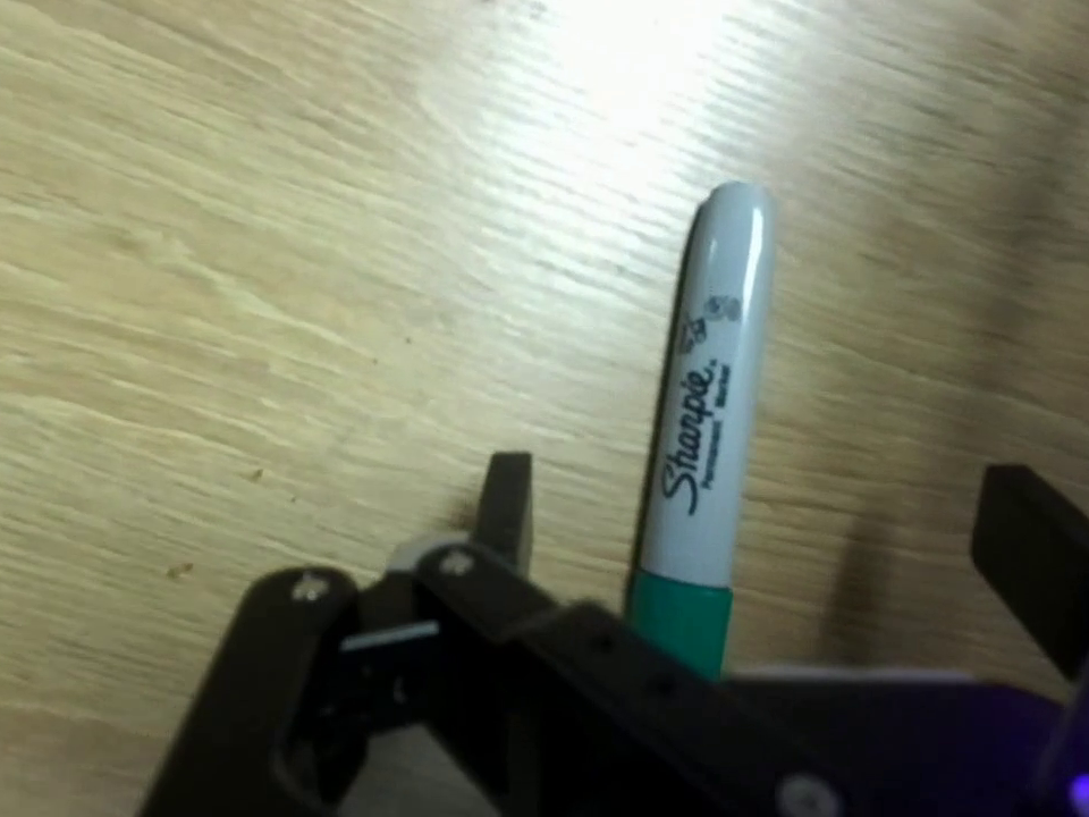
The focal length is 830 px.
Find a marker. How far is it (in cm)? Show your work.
Location: (678, 614)
Opposite edges: (659, 420), (748, 433)
Apparent span = sqrt((748 - 659)^2 + (433 - 420)^2) = 90 px
Physical span: about 2.0 cm
Depth = focal length * physical span / apparent span = 830 * 2.0 / 90 = 18.4 cm
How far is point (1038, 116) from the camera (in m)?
0.21
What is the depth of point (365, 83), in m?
0.19
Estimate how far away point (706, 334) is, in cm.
18.2
